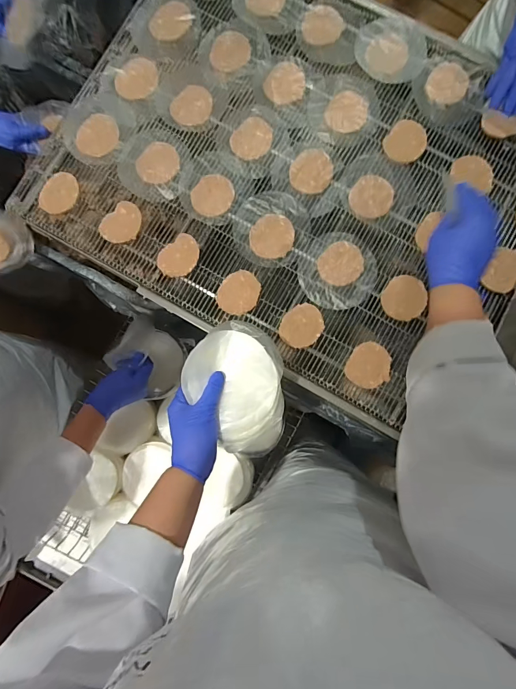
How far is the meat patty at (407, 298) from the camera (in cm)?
54.8
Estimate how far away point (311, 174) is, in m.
0.577
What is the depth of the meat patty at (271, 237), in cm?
56.7
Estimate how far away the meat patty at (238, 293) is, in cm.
55.7
